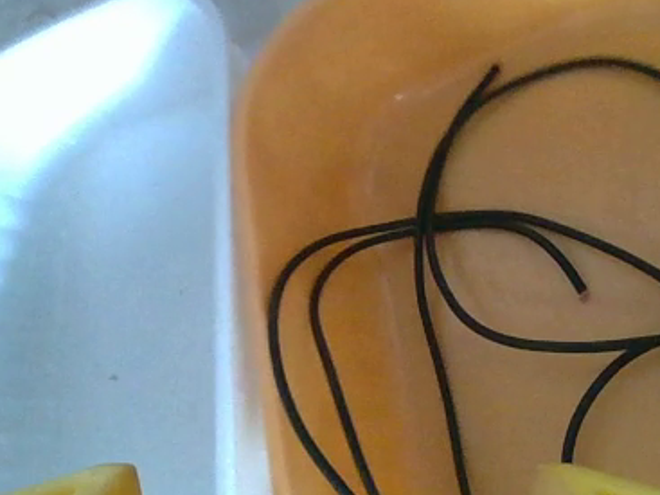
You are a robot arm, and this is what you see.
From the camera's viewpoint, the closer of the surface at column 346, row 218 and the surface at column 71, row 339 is the surface at column 346, row 218.
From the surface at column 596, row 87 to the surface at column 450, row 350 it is 0.102 m.
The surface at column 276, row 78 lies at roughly 0.232 m from the camera.
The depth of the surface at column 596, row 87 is 0.238 m.
